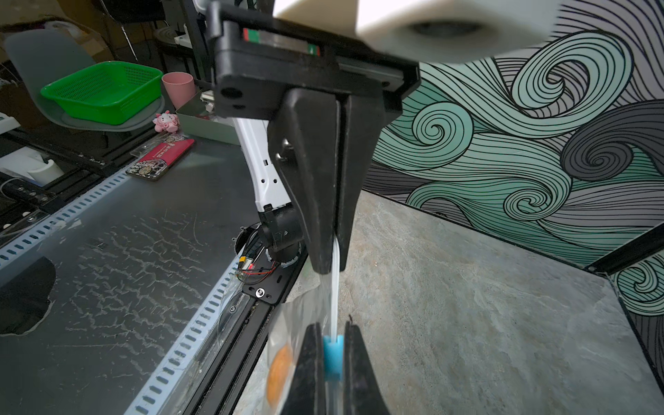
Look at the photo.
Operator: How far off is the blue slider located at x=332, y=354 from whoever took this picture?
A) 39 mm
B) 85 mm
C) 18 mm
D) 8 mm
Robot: B) 85 mm
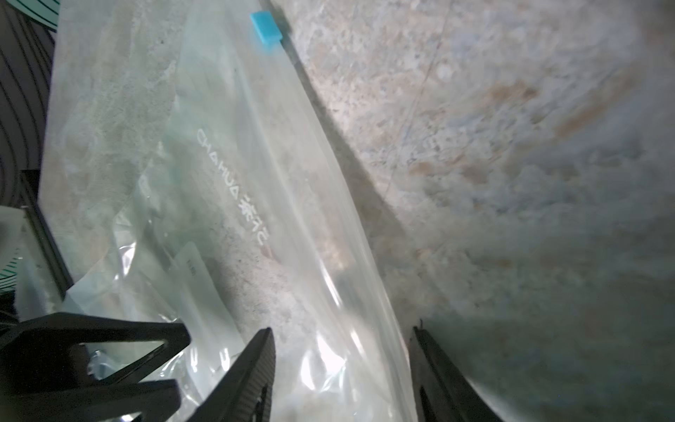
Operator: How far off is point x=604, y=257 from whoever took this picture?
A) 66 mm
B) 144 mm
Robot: A) 66 mm
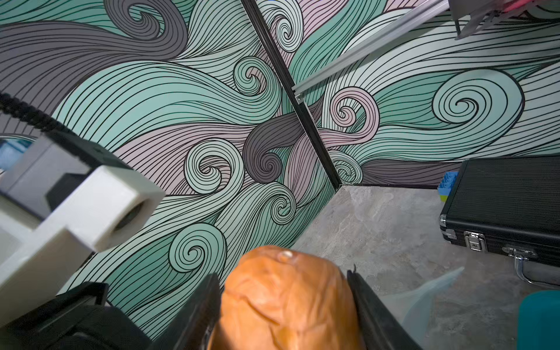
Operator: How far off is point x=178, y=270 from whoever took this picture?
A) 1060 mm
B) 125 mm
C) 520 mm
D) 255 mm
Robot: C) 520 mm
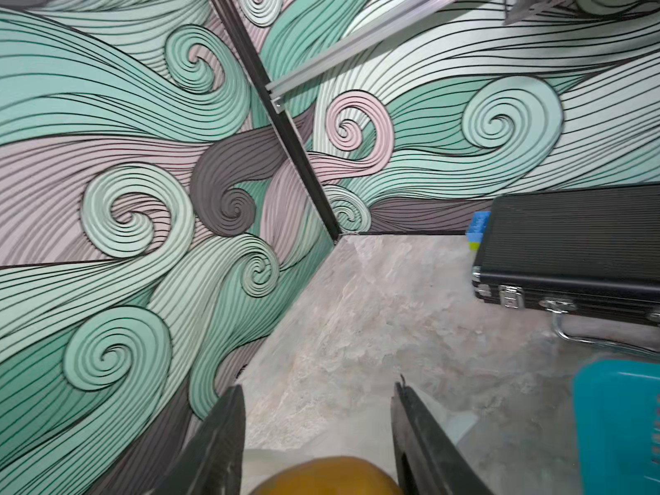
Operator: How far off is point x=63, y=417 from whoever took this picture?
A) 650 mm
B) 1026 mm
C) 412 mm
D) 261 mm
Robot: C) 412 mm
